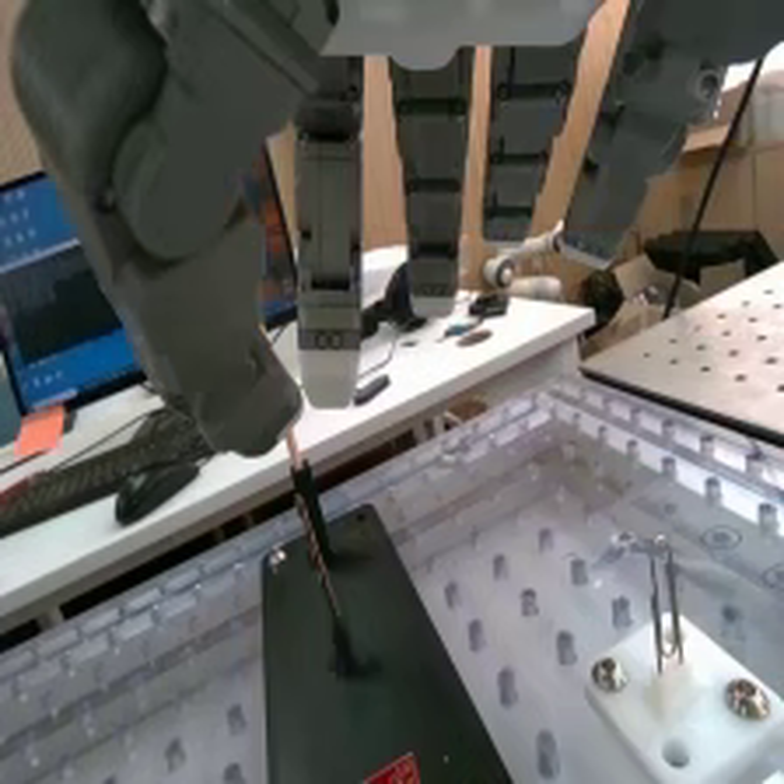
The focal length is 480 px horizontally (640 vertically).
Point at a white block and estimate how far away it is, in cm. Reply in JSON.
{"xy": [680, 708], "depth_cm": 13.5}
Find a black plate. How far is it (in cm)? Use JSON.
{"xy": [390, 638], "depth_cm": 19.1}
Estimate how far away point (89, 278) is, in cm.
87.2
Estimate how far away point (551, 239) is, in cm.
263.4
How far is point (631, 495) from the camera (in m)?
0.233
